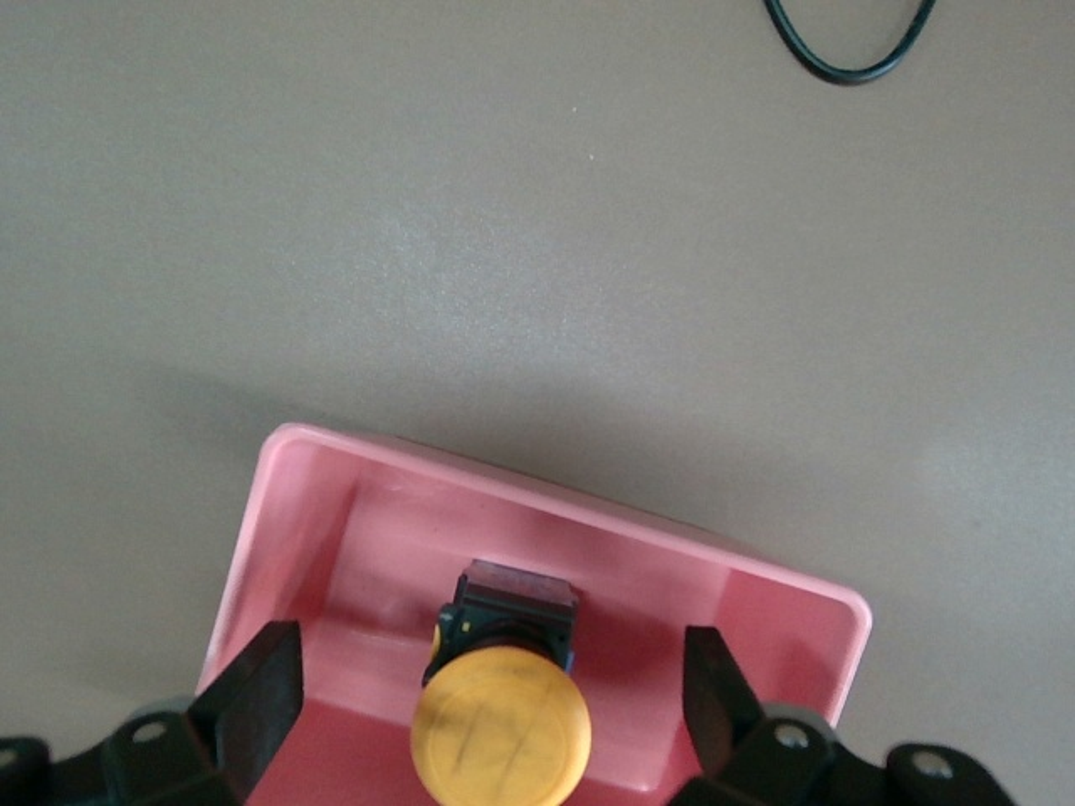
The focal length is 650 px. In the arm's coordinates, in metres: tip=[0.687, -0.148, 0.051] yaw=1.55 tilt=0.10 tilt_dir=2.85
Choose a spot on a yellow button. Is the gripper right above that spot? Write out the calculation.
Yellow button: pixel (501, 721)
Where the gripper would land: (498, 642)
Error right in the image ~ 0.001 m
Error up in the image ~ -0.007 m
Image right, in the arm's axes = (cos(yaw), sin(yaw)) = (cos(1.55), sin(1.55)) = (0.021, 1.000)
Image up, in the arm's axes = (-sin(yaw), cos(yaw)) = (-1.000, 0.021)
Move = error right * image right + error up * image up = 0.001 * (0.021, 1.000) + (-0.007) * (-1.000, 0.021) = (0.007, 0.001) m
New position = tip + move = (0.687, -0.148) + (0.007, 0.001) = (0.694, -0.147) m
Length of the move = sqrt(0.007**2 + 0.001**2) = 0.007 m
Lined up (within 0.02 m)? 0.007 < 0.02, so yes
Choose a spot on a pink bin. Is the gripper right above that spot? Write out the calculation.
Pink bin: pixel (363, 528)
Where the gripper would land: (498, 642)
Error right in the image ~ -0.046 m
Error up in the image ~ 0.018 m
Image right, in the arm's axes = (cos(yaw), sin(yaw)) = (cos(1.55), sin(1.55)) = (0.021, 1.000)
Image up, in the arm's axes = (-sin(yaw), cos(yaw)) = (-1.000, 0.021)
Move = error right * image right + error up * image up = -0.046 * (0.021, 1.000) + 0.018 * (-1.000, 0.021) = (-0.019, -0.046) m
New position = tip + move = (0.687, -0.148) + (-0.019, -0.046) = (0.668, -0.194) m
Length of the move = sqrt((-0.019)**2 + (-0.046)**2) = 0.050 m
Lined up (within 0.02 m)? 0.050 >= 0.02, so no
